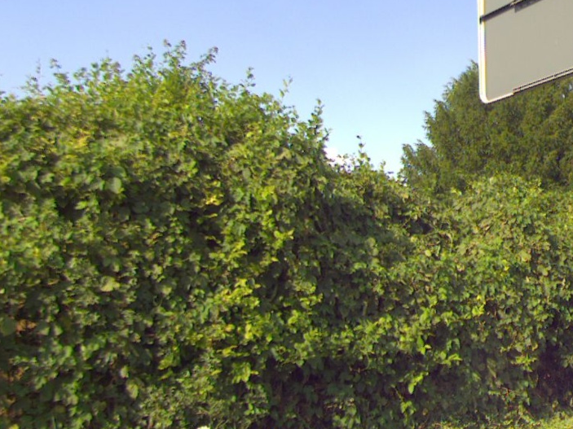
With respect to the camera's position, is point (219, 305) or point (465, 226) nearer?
point (219, 305)

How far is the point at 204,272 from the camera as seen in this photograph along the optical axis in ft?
17.0

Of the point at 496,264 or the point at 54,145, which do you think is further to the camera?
the point at 496,264

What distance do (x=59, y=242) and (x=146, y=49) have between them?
79.8 inches

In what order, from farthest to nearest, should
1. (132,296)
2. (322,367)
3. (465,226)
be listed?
1. (465,226)
2. (322,367)
3. (132,296)

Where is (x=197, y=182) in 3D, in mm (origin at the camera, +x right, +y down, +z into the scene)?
(-527, -184, 5330)

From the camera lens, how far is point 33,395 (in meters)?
4.92

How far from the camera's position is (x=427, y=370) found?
592cm

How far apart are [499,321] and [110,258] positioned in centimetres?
293

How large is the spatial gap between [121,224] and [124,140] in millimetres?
521

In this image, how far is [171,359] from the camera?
4.94 meters

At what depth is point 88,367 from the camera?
4.89m

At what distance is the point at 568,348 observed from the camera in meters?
6.63

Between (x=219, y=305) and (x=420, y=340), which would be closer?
(x=219, y=305)

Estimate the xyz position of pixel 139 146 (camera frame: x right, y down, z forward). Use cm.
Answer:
(-83, -38, 515)

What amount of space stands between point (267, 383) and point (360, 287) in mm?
884

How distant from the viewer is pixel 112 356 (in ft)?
16.1

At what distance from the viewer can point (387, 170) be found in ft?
25.0

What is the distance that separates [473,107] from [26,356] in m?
15.5

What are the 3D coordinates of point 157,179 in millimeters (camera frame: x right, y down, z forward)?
(-739, -194, 5144)

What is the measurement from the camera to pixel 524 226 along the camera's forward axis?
6672 millimetres

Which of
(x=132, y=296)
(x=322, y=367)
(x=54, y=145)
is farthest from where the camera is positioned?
(x=322, y=367)

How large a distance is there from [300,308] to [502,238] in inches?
82.9
